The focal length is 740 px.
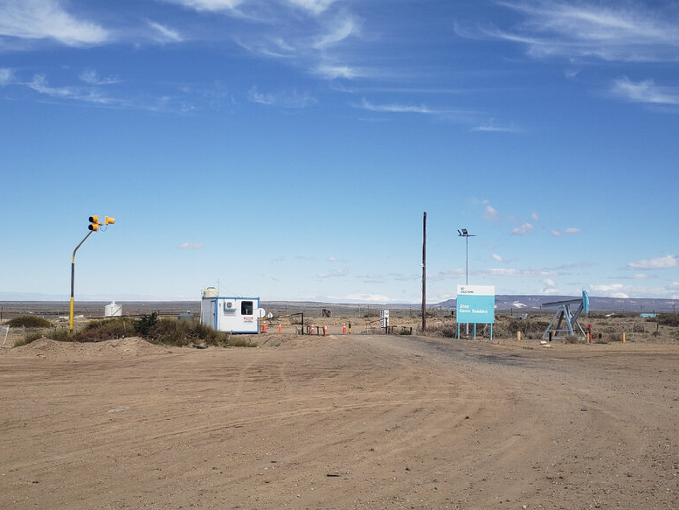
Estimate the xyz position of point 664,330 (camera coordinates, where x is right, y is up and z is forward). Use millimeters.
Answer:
(22623, -5249, 52597)

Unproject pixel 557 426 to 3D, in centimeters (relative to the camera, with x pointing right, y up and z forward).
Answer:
(343, -269, 1179)

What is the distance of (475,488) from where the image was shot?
7.90 meters

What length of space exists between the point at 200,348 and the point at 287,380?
490 inches

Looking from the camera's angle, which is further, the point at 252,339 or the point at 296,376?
the point at 252,339

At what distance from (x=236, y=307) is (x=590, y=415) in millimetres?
30598

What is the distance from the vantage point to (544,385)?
17.8 metres

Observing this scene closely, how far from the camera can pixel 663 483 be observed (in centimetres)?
820

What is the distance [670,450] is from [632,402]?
490cm

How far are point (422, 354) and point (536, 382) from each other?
940cm

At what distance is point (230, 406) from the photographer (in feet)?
46.4

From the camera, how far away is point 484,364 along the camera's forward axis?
79.0ft

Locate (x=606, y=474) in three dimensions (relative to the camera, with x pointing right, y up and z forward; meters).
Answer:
(3.04, -2.51, 8.59)

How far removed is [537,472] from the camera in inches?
340

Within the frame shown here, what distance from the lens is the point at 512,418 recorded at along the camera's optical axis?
12534 millimetres

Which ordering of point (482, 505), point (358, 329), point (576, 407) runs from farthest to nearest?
point (358, 329) → point (576, 407) → point (482, 505)

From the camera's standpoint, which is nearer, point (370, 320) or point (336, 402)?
point (336, 402)

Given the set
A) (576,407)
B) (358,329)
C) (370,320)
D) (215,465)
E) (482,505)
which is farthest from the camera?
(370,320)

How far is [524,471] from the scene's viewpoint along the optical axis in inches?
341

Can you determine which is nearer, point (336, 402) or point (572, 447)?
point (572, 447)

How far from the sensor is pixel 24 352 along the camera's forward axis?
85.6 feet

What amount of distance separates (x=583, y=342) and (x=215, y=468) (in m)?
32.3

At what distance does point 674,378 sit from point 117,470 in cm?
1593
